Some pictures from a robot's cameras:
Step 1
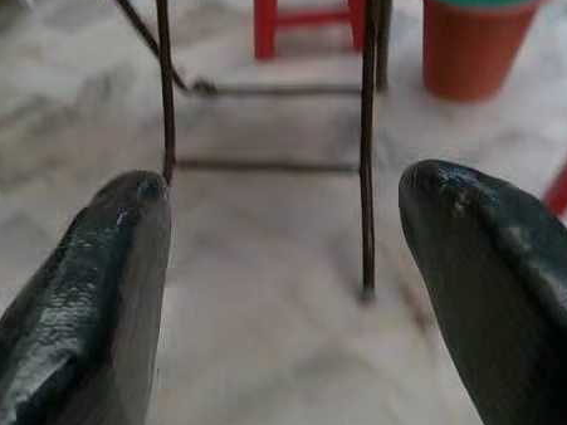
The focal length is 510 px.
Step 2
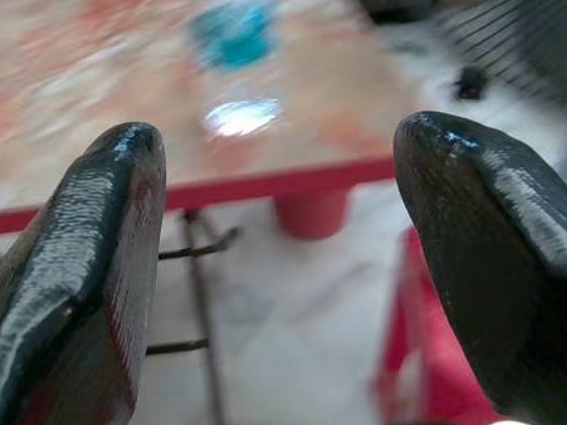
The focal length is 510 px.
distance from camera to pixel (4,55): 21.2 inches
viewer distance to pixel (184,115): 15.0 inches
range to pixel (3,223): 12.2 inches
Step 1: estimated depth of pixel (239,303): 38.1 inches
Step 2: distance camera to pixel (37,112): 16.4 inches
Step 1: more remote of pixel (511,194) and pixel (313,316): Pixel (313,316)
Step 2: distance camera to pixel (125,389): 2.5 inches
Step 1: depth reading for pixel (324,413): 33.4 inches
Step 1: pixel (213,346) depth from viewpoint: 36.3 inches
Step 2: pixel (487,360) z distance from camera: 2.9 inches
